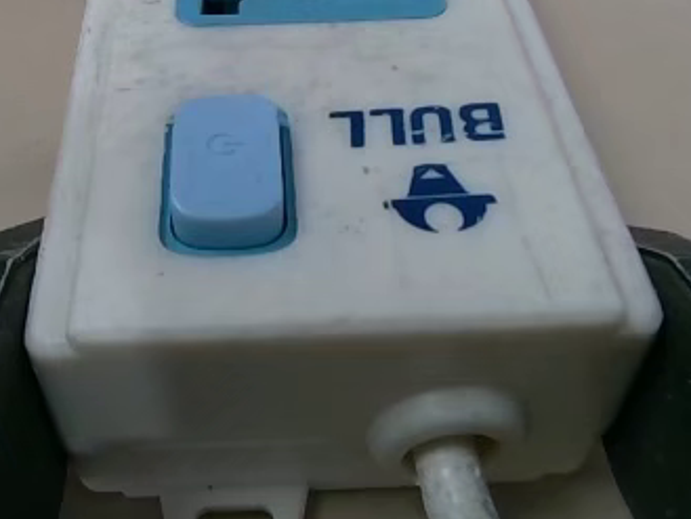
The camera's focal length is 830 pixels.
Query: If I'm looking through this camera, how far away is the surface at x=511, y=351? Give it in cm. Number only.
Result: 7.3
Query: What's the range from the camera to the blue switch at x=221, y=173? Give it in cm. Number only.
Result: 7.4
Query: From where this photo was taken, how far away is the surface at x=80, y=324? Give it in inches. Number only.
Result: 2.6
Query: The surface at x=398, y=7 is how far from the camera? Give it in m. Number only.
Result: 0.097
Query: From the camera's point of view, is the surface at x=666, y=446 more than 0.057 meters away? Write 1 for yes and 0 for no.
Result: 1
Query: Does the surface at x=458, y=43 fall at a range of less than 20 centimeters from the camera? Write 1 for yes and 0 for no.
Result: 1
